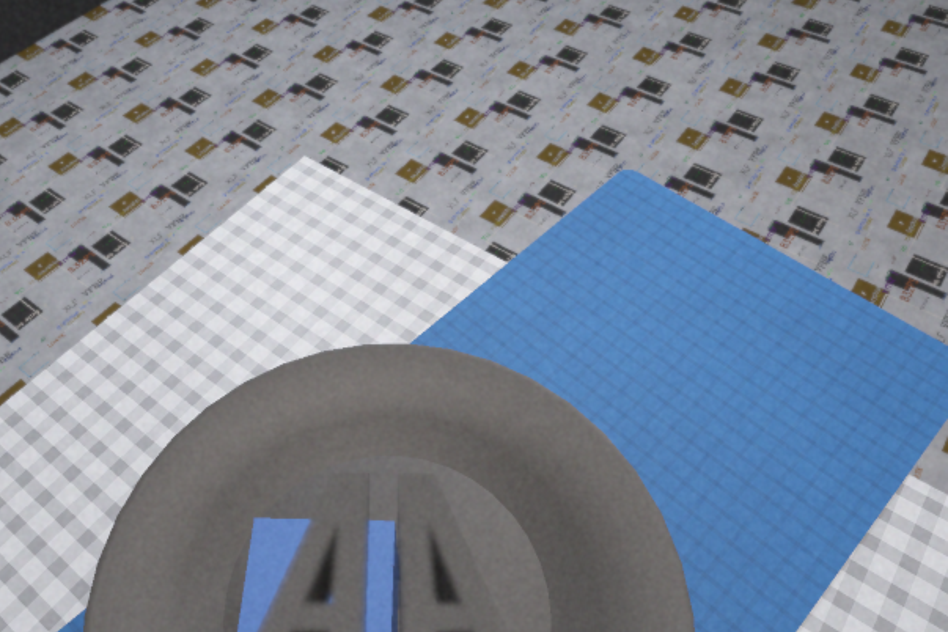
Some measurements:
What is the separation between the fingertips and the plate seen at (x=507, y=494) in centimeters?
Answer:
I estimate 23.8 cm.
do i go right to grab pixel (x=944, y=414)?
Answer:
Yes.
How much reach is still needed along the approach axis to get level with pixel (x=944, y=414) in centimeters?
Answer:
About 21.1 cm along the axis.
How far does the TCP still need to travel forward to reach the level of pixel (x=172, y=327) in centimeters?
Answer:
About 27.6 cm along the axis.
